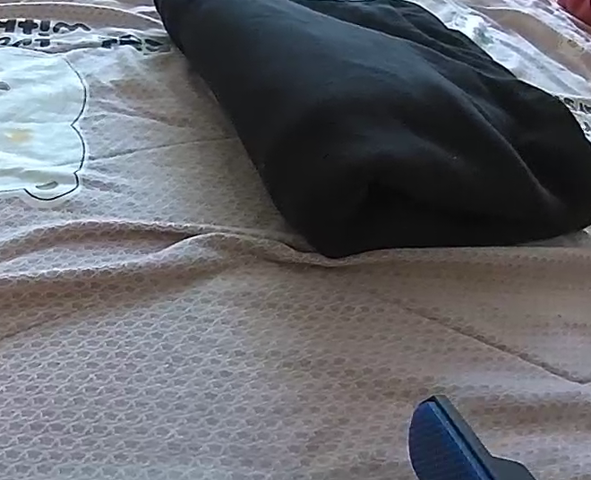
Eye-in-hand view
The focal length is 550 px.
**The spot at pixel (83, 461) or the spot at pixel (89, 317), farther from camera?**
spot at pixel (89, 317)

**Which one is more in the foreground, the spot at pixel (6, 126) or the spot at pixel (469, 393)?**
spot at pixel (469, 393)

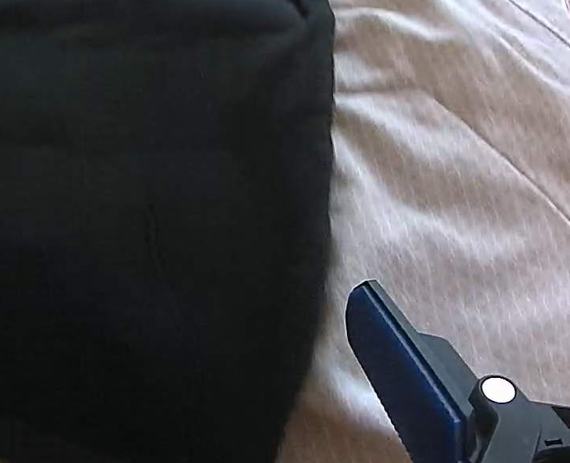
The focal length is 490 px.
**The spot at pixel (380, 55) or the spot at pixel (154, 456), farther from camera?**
spot at pixel (380, 55)

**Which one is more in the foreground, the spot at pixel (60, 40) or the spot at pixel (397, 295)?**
spot at pixel (397, 295)

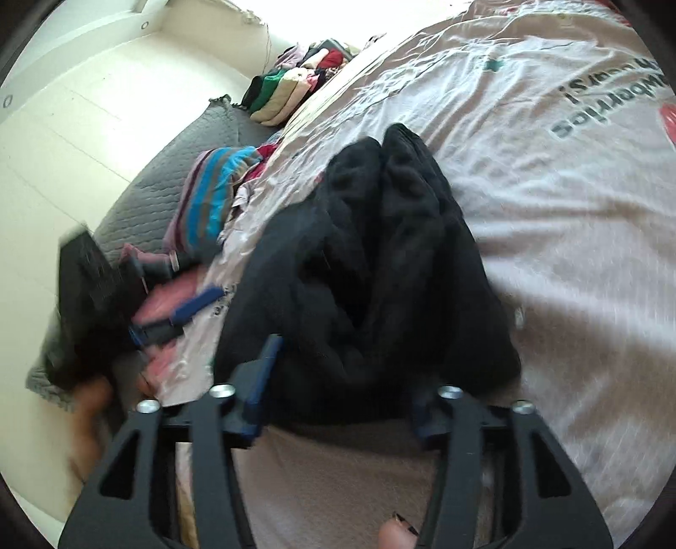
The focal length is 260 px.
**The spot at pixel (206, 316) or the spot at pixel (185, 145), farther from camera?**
spot at pixel (185, 145)

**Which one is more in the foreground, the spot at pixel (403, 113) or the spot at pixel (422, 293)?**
spot at pixel (422, 293)

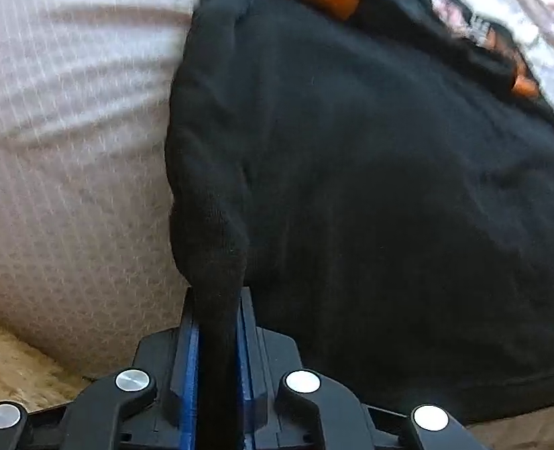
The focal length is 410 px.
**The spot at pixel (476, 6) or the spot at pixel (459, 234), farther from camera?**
spot at pixel (476, 6)

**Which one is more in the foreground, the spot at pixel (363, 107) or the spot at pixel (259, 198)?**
spot at pixel (259, 198)

